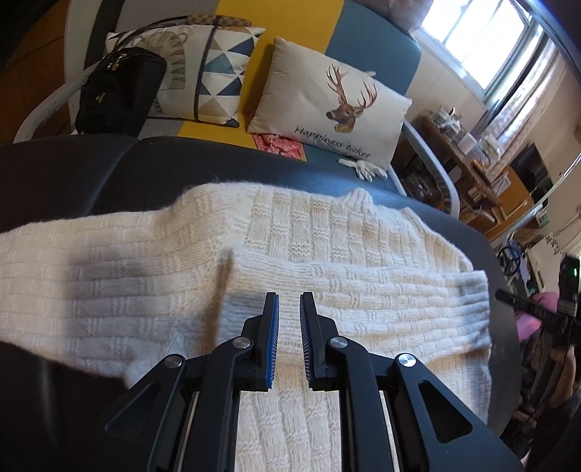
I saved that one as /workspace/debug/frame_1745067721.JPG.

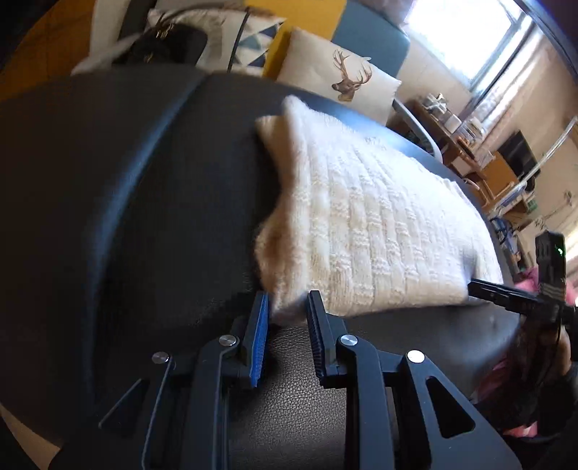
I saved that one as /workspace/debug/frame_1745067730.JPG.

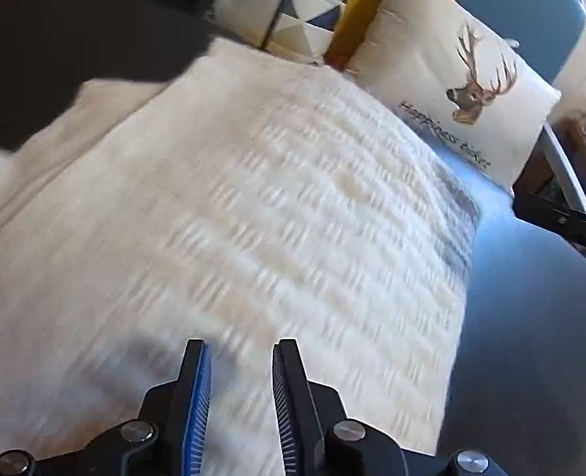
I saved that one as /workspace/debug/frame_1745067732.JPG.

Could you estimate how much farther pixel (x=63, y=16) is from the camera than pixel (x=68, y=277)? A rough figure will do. 120 millimeters
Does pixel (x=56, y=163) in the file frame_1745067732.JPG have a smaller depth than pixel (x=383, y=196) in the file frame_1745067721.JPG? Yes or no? Yes
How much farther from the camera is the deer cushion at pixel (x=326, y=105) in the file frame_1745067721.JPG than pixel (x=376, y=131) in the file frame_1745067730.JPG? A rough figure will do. 164 millimeters
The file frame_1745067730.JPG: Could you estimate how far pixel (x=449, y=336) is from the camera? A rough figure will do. 188 millimeters
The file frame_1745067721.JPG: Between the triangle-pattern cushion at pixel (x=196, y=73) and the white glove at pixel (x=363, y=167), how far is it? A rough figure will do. 590 millimeters
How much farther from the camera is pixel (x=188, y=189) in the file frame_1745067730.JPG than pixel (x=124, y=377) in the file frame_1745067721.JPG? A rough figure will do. 68 millimeters
